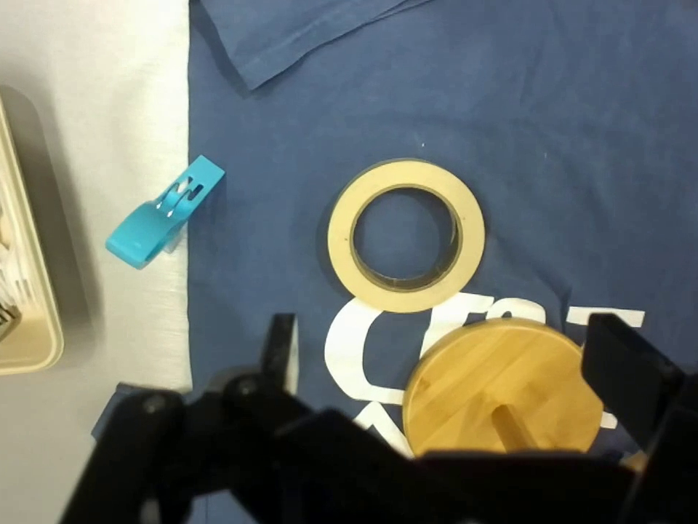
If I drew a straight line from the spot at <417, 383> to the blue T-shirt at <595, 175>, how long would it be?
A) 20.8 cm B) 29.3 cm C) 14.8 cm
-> A) 20.8 cm
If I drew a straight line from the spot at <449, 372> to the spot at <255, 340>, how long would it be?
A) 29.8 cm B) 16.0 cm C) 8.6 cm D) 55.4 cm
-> B) 16.0 cm
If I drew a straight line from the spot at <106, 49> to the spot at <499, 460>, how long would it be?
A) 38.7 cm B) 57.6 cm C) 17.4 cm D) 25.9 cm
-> A) 38.7 cm
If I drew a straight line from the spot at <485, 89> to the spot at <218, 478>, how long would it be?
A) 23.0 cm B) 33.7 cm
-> B) 33.7 cm
